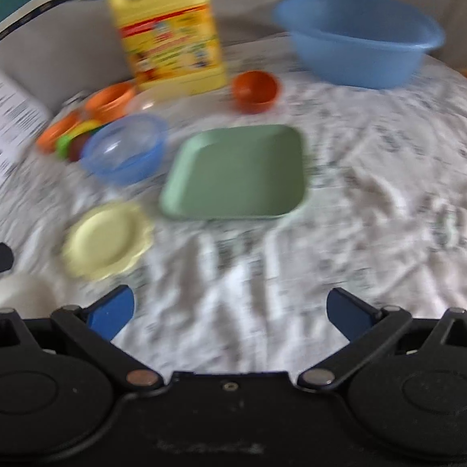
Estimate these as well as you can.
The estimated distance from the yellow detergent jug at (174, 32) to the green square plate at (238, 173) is 25.4 centimeters.
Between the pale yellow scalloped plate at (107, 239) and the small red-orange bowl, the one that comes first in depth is the pale yellow scalloped plate.
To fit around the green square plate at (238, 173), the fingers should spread 15.0 centimeters.
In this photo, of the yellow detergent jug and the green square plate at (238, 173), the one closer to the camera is the green square plate.
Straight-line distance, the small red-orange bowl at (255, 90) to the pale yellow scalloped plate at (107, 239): 27.1 centimeters.
